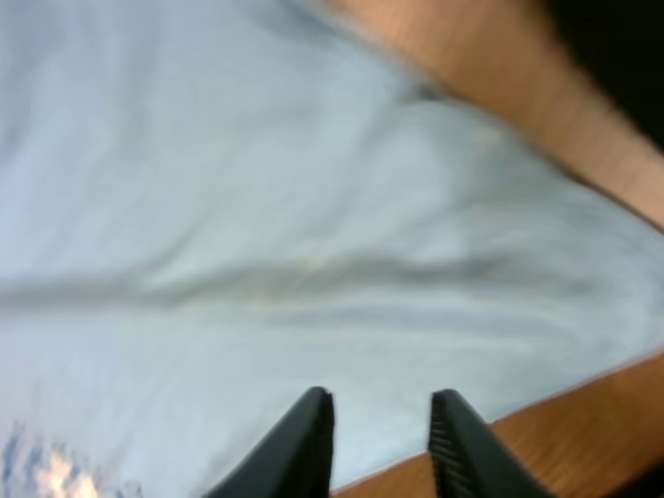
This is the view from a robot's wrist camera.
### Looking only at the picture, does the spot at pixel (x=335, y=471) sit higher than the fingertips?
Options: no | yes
no

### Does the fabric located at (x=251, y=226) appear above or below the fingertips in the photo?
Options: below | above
above

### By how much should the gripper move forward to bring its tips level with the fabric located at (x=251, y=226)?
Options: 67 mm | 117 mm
117 mm

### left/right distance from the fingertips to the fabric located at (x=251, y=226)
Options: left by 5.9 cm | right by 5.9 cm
left by 5.9 cm

